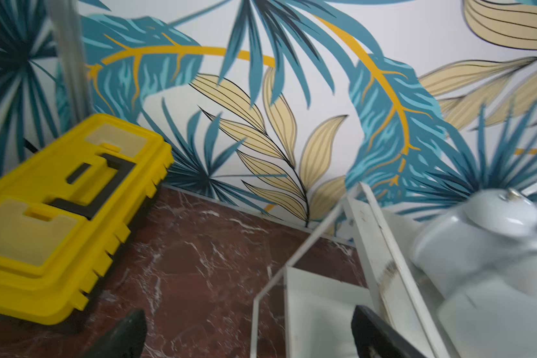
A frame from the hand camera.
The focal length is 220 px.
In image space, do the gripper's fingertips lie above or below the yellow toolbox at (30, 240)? below
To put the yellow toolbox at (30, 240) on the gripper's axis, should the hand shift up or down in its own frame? down
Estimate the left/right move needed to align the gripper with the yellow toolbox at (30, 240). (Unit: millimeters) left 266 millimeters
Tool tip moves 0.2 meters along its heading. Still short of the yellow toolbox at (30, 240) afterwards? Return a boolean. false
